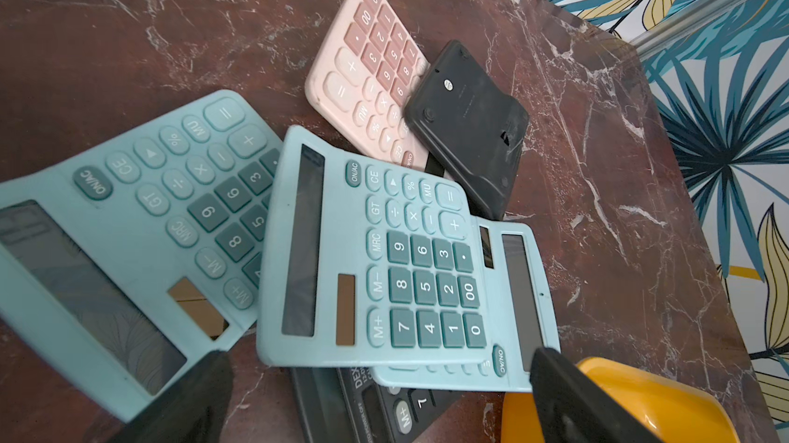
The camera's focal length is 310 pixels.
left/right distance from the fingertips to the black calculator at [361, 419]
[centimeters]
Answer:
1.1 cm left.
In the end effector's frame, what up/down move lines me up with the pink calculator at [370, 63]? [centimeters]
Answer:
5.9 cm up.
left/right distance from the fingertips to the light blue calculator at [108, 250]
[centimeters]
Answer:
12.9 cm left.
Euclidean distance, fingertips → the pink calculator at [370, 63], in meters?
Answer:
0.184 m.
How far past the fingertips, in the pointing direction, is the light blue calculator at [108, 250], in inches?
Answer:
2.2 in.
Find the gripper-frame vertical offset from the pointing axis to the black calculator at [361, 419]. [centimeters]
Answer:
10.7 cm down.
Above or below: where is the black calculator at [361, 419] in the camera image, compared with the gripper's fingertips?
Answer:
Below.
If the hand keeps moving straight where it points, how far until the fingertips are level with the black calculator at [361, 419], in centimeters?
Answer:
4.2 cm.
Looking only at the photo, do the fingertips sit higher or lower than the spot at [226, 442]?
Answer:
Higher.
